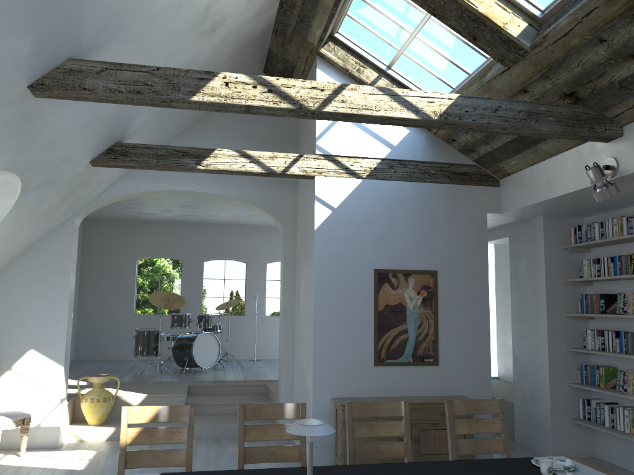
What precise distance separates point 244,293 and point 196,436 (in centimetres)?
543

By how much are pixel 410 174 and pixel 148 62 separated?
306 centimetres

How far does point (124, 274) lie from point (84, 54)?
8.43 metres

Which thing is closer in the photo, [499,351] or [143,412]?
[143,412]

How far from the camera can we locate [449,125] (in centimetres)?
433

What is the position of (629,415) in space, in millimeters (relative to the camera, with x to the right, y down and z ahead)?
(3162, 1808, 5558)

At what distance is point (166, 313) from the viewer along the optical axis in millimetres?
11820

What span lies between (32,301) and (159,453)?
3826 mm

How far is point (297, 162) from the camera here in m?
6.02

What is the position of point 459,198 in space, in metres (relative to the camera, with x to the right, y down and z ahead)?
(1.64, -0.45, 6.33)

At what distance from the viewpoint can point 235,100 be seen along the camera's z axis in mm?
3939

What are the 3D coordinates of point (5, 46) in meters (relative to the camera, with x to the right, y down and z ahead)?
(-1.80, -1.11, 3.17)

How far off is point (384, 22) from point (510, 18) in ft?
5.08

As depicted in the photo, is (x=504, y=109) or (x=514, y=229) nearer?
(x=504, y=109)

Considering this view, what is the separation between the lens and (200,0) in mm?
4410

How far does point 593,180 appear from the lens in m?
4.62

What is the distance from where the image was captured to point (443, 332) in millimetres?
6100

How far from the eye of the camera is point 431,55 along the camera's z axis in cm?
559

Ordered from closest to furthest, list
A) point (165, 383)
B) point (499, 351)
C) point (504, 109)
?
1. point (504, 109)
2. point (165, 383)
3. point (499, 351)

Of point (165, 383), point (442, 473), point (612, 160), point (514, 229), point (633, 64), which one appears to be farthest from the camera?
point (165, 383)

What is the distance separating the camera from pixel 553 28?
4.03 meters

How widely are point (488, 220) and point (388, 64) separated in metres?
2.31

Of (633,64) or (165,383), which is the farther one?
(165,383)
